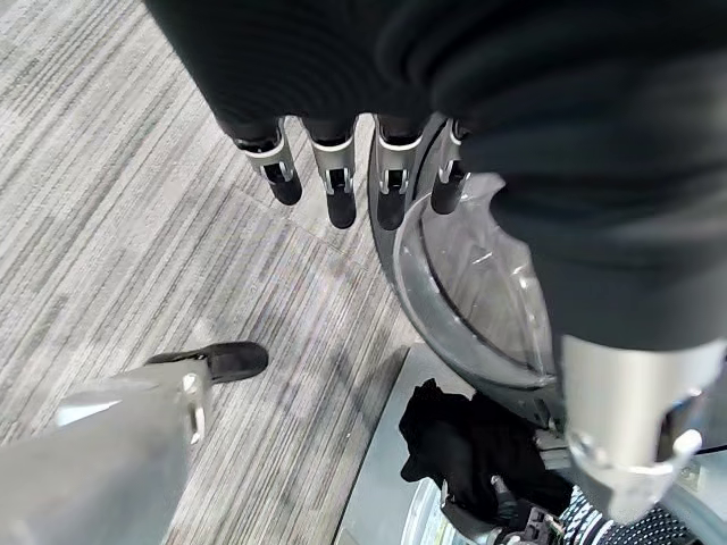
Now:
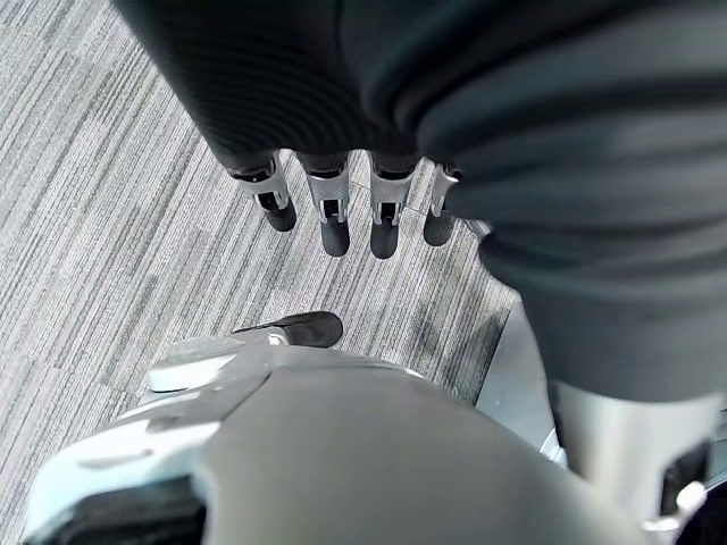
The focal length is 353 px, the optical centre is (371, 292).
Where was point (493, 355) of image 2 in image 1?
[393, 386]
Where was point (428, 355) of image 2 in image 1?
[342, 384]
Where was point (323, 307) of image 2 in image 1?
[250, 337]
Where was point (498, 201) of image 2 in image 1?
on the gripper
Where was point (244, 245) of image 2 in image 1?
[174, 270]
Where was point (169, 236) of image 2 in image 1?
[88, 252]
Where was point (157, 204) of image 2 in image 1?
[76, 216]
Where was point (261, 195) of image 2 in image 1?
moved
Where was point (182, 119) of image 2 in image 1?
[116, 129]
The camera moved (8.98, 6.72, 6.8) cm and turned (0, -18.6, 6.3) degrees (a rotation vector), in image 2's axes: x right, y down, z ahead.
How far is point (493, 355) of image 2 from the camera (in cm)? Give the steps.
In image 1: (393, 386)
Lens distortion: small
With the camera's turn undone = (393, 386) rotated by (0, 18.6, -6.3) degrees = (526, 384)
Shift in x = 526 − 493 = 33 px
Pixels from centre = 526 − 371 = 155 px
Depth = (focal length × move right − pixels from centre × move ahead) / shift = (353 × 8.98 − 155 × 6.8) / 33 = (3169.94 − 1054) / 33 = 2115.94 / 33 = 64.1 cm
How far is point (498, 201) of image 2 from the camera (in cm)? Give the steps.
In image 1: it moves with the camera, so can't triangulate
Depth by eye ≈ 6.3 cm
